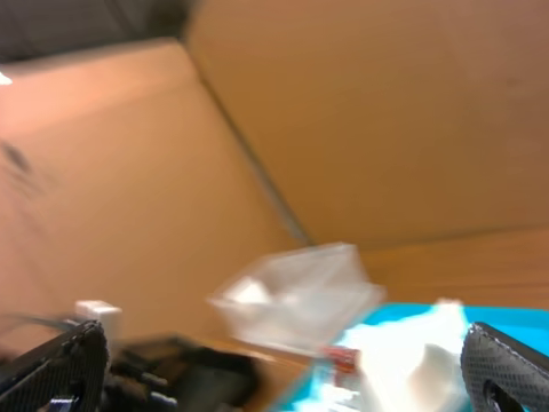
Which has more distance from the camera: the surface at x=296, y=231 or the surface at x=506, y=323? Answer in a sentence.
That's the surface at x=296, y=231.

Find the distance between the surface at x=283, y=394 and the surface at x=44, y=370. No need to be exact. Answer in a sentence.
It comes to 54 cm.

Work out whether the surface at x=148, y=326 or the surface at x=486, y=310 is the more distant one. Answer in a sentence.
The surface at x=148, y=326 is the farther one.

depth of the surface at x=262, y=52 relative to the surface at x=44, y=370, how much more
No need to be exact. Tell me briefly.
77 cm behind.

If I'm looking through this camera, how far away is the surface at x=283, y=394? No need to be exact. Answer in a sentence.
Its depth is about 55 cm.

